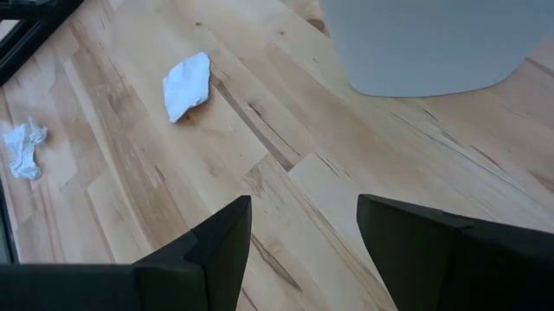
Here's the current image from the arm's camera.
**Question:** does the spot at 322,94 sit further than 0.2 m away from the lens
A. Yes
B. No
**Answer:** A

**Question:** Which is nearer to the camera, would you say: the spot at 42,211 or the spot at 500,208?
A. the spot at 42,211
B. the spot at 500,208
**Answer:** B

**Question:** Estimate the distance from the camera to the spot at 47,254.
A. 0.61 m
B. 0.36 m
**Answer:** B

